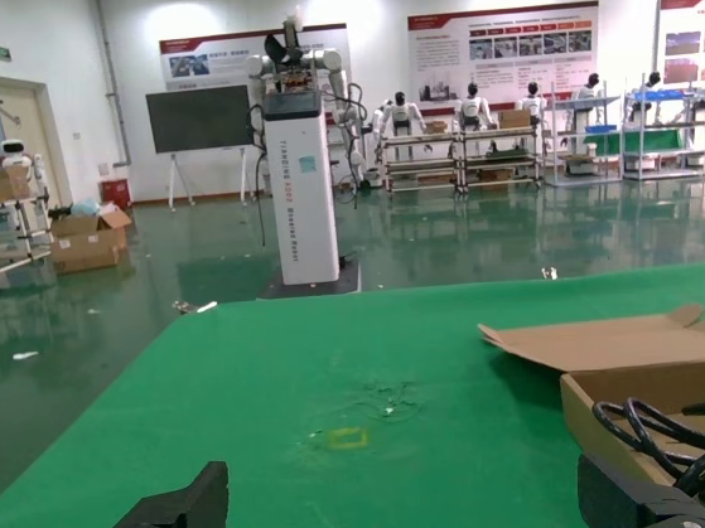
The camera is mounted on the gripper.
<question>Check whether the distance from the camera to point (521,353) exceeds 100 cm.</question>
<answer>no</answer>
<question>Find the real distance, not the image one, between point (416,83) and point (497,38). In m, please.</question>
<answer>1.172 m</answer>
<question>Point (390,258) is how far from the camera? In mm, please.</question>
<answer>3688 mm</answer>
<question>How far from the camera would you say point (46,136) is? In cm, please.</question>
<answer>595.8 cm</answer>
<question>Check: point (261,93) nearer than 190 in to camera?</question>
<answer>yes</answer>
